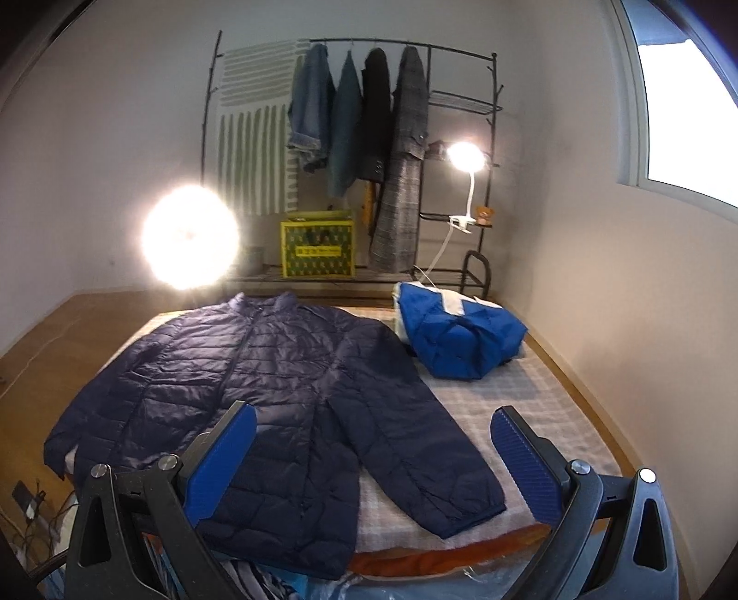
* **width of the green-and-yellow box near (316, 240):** 0.339 metres
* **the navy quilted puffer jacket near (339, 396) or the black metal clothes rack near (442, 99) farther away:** the black metal clothes rack
